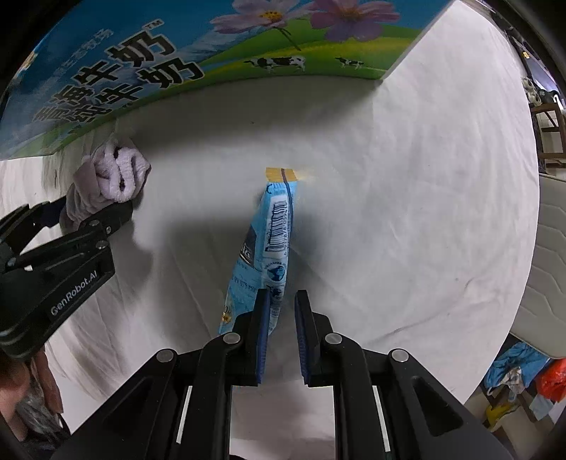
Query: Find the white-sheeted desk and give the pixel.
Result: (425, 177)
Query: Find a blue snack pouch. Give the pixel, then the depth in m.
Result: (272, 244), 0.113 metres
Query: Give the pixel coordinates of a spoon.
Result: not in this picture
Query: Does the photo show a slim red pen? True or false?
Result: false
